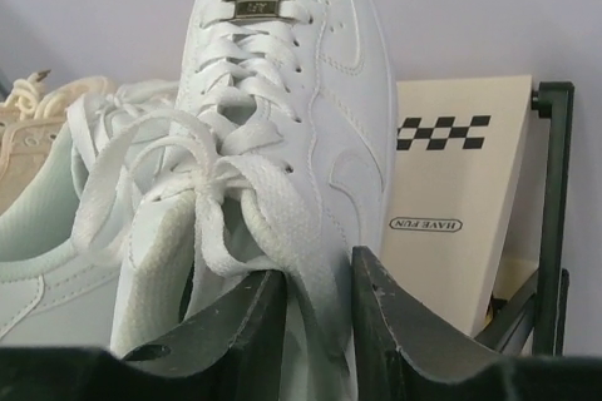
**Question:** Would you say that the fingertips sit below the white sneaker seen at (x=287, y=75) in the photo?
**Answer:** Yes.

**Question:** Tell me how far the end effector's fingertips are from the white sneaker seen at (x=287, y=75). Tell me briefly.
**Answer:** 5.7 centimetres away.

